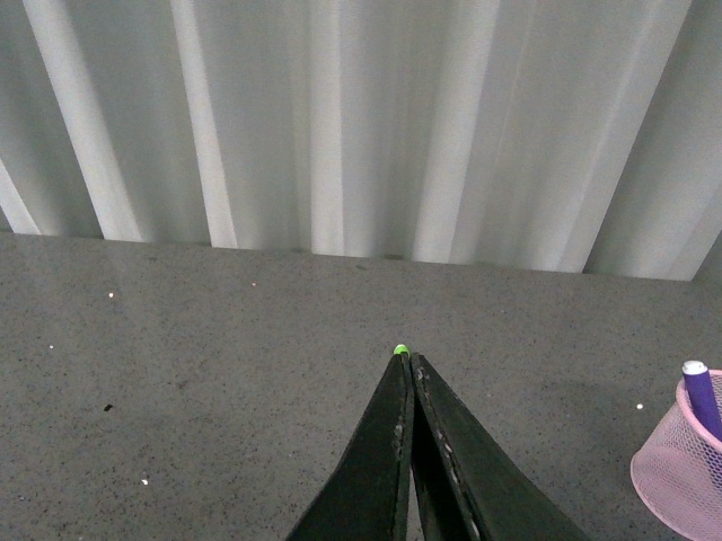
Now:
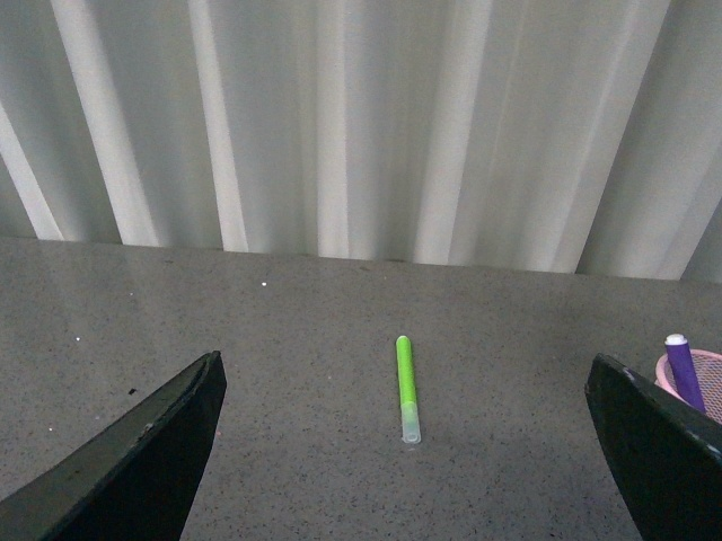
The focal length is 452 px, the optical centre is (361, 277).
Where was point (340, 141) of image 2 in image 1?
[334, 132]
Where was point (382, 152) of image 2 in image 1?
[381, 144]
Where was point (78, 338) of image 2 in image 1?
[51, 346]
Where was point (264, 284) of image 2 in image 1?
[254, 285]
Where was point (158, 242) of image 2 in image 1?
[141, 237]
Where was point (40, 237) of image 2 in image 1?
[15, 230]
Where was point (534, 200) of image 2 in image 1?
[541, 195]
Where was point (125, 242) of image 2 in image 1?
[106, 237]
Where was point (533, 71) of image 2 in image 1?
[544, 57]
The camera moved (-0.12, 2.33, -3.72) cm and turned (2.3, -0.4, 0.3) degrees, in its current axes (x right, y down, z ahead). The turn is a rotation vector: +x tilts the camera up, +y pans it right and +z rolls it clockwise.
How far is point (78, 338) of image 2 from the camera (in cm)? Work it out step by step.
In image 1: (51, 346)
Lens distortion: small
Without the rotation = (51, 346) rotated by (-2.3, 0.4, -0.3) degrees = (54, 366)
Parallax in y = 366 − 338 = 28 px
Pixels from centre = 366 − 277 = 89 px
Depth = (focal length × move down − pixels from centre × move ahead) / parallax = (452 × 2.33 − 89 × (-3.72)) / 28 = (1053.16 − (-331.08)) / 28 = 1384.24 / 28 = 49.4 cm
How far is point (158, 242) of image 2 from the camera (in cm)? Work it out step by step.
In image 1: (141, 237)
Lens distortion: small
Without the rotation = (141, 237) rotated by (-2.3, 0.4, -0.3) degrees = (145, 256)
Parallax in y = 256 − 242 = 14 px
Pixels from centre = 256 − 277 = -21 px
Depth = (focal length × move down − pixels from centre × move ahead) / parallax = (452 × 2.33 − (-21) × (-3.72)) / 14 = (1053.16 − 78.12) / 14 = 975.04 / 14 = 69.6 cm
